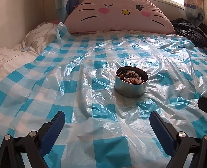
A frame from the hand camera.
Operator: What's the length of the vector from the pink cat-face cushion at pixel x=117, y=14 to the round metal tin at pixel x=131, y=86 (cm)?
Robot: 81.4 centimetres.
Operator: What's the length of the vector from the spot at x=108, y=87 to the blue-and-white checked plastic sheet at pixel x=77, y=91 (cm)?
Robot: 9.4 centimetres.
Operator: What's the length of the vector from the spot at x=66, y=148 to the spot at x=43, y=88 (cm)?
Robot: 19.7 centimetres.
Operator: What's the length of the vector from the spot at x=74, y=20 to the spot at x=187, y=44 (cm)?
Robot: 98.7 centimetres.
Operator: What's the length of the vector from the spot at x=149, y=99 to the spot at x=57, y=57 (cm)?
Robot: 47.5 centimetres.
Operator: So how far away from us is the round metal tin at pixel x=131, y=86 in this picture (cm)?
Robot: 26.4 centimetres.
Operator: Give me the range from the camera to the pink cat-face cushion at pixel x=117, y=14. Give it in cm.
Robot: 78.3 centimetres.
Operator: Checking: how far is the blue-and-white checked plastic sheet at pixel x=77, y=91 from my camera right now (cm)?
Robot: 30.3 centimetres.
